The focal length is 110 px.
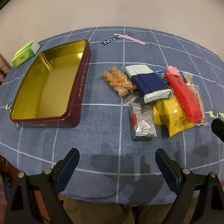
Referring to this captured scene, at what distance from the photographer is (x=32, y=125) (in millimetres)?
181

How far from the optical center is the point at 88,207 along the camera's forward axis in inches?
4.79

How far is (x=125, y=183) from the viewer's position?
14.4 centimetres

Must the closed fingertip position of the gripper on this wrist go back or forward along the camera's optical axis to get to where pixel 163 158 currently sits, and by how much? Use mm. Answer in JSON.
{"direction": "back", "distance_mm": 42}

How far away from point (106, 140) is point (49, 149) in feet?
0.393

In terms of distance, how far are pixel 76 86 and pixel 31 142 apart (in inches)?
6.51

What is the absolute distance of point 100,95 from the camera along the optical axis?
8.56 inches

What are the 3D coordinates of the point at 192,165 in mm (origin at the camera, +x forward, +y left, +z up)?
(143, -158, -101)

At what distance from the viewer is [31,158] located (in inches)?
6.57

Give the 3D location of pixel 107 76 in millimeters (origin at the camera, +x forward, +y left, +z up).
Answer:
(216, 9, 75)

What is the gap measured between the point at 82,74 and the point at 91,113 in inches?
3.44

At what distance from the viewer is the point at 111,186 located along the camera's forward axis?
14.3cm

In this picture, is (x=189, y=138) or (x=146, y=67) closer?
(x=189, y=138)

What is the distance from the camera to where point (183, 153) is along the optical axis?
0.155 metres

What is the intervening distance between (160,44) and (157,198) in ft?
1.462

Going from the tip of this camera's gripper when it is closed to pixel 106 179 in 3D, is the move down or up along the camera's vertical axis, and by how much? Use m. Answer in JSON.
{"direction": "down", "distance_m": 0.068}

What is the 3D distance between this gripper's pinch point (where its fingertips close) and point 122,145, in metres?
0.049

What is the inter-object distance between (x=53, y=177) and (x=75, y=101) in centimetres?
13.7

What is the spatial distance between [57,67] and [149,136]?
0.307 meters

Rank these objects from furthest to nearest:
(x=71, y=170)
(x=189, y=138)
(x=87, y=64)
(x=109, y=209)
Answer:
(x=87, y=64)
(x=189, y=138)
(x=109, y=209)
(x=71, y=170)

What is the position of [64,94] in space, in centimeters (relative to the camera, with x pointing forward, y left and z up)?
(22.5, 10.8, 4.1)

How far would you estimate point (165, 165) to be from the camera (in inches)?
3.10

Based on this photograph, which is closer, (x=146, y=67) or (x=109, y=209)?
(x=109, y=209)

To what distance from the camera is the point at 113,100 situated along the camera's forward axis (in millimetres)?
210

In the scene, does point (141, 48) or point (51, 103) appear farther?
point (141, 48)

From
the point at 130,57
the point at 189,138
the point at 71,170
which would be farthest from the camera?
the point at 130,57

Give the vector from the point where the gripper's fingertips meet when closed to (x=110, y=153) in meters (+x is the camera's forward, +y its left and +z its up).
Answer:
(0.040, 0.009, -0.027)
